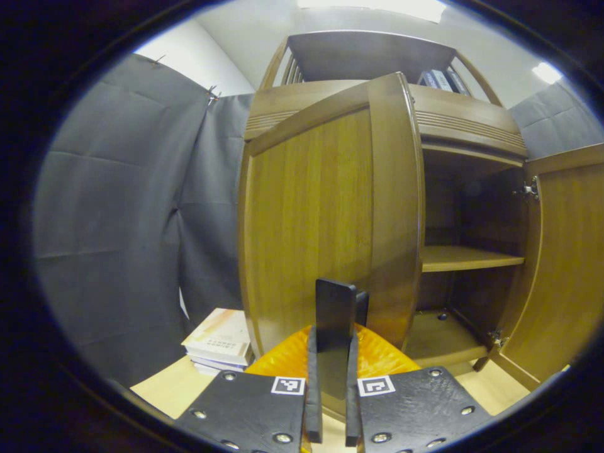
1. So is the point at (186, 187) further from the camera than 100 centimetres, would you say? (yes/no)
No
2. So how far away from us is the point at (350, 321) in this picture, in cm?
Approx. 10.0 centimetres
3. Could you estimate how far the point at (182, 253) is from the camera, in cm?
Approx. 68.9 centimetres
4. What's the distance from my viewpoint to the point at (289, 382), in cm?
Approx. 6.3 centimetres
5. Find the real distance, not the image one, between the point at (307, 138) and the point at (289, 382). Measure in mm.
Approx. 217 millimetres
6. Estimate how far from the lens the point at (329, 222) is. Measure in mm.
Approx. 169 millimetres
